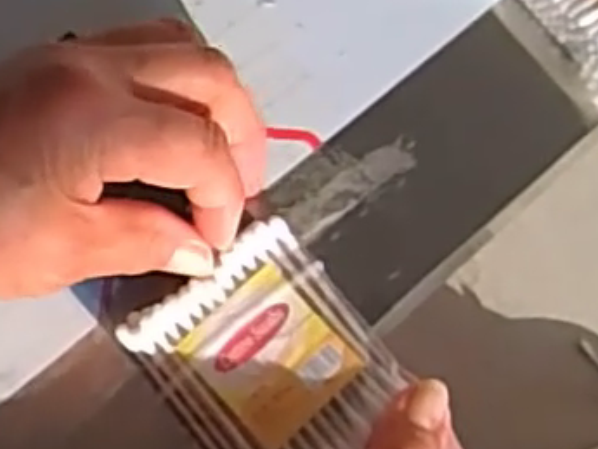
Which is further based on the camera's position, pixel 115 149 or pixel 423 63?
pixel 423 63

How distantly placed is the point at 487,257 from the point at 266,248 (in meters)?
0.53

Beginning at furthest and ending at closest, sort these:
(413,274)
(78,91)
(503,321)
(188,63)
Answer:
1. (503,321)
2. (413,274)
3. (188,63)
4. (78,91)

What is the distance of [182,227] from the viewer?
330 mm

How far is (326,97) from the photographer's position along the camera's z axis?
37.4cm

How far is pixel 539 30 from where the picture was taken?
0.39 meters

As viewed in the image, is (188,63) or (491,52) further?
(491,52)

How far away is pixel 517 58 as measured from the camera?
0.39 metres

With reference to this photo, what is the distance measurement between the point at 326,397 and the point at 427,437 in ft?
0.10

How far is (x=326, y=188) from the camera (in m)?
0.36

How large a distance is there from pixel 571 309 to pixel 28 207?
24.55 inches

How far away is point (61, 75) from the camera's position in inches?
11.17

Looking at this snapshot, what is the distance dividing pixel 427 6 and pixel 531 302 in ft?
1.61

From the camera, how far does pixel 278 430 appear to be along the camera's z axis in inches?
12.76

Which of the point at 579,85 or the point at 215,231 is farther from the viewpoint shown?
the point at 579,85

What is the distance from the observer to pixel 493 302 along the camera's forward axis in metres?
0.83

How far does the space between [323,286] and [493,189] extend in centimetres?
6.8

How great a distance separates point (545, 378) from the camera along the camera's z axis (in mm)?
818

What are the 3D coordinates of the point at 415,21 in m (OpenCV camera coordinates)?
(0.041, -0.072, 0.384)

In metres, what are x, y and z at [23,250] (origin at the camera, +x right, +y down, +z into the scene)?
(-0.075, 0.007, 0.291)

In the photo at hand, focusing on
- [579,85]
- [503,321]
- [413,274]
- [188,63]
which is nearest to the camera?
[188,63]

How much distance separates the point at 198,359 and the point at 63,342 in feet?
0.14

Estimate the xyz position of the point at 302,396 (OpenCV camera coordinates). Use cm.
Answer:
(0.1, 5.1, 32.8)
